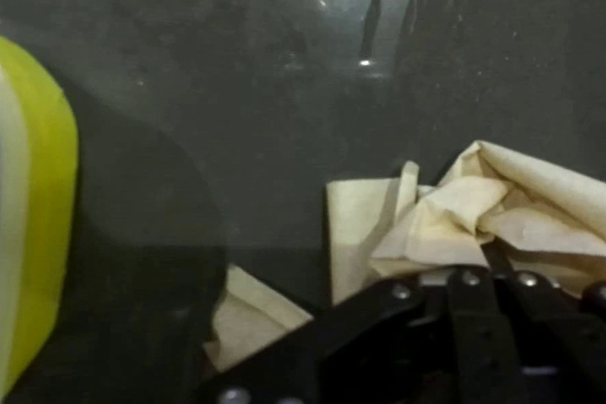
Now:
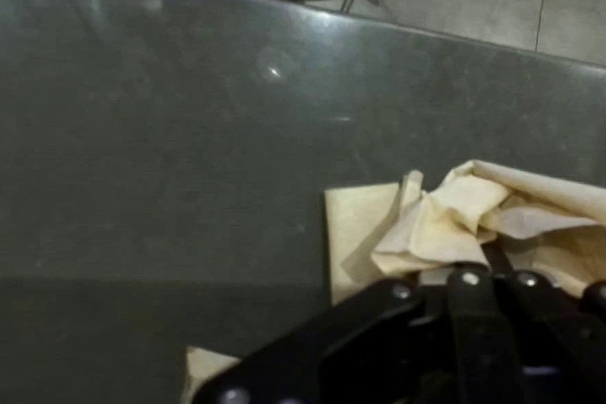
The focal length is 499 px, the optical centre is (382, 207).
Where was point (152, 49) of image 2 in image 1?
out of view
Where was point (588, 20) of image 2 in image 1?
out of view
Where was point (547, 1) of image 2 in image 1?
out of view
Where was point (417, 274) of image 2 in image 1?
moved
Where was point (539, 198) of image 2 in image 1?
moved
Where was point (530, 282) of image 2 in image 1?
on the gripper
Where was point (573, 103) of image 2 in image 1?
out of view
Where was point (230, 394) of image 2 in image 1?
on the gripper
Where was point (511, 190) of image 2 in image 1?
moved
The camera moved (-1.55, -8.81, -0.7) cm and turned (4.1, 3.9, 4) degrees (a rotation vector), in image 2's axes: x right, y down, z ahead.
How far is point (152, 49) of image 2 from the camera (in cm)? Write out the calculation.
In image 1: out of view, so can't triangulate
Depth ≈ 14.5 cm
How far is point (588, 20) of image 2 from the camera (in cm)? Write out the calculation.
In image 1: out of view, so can't triangulate
Depth ≈ 111.9 cm
